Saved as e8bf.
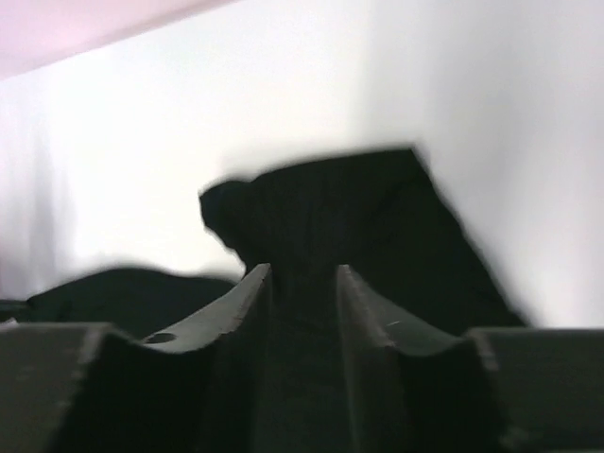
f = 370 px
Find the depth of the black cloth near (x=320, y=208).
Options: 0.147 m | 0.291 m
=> 0.291 m
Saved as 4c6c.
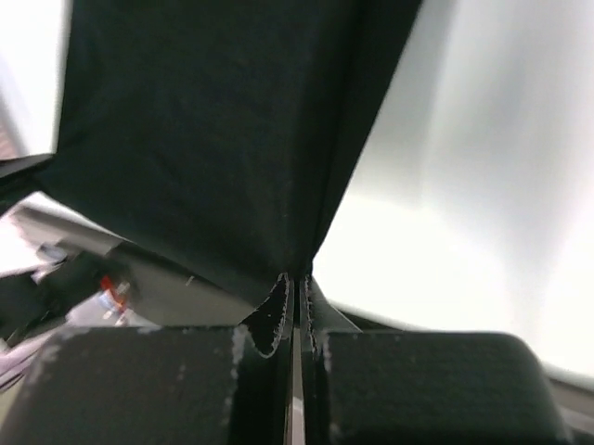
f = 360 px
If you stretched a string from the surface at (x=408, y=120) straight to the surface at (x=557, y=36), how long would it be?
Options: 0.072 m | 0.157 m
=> 0.072 m
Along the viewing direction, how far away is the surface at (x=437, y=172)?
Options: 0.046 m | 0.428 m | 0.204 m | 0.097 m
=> 0.204 m
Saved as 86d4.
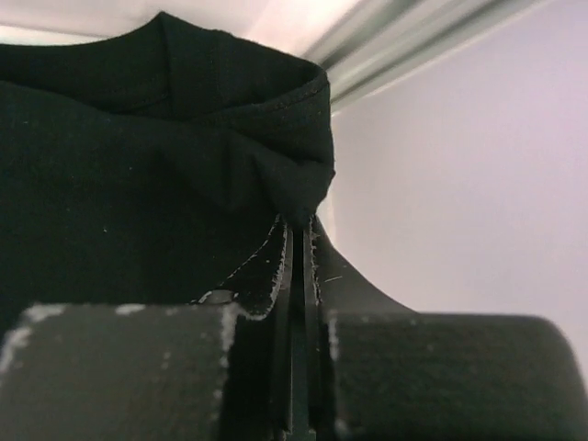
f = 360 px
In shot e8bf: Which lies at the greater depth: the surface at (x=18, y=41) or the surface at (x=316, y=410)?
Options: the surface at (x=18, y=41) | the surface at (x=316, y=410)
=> the surface at (x=18, y=41)
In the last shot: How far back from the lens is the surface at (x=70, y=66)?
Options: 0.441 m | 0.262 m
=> 0.262 m
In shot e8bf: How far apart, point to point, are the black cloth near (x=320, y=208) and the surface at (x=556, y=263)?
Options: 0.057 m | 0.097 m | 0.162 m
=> 0.162 m
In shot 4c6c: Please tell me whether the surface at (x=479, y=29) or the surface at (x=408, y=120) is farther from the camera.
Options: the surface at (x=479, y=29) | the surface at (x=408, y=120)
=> the surface at (x=408, y=120)
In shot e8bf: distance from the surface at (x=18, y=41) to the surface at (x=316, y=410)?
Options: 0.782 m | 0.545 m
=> 0.545 m
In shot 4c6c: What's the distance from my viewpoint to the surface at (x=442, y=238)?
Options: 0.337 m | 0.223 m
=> 0.223 m
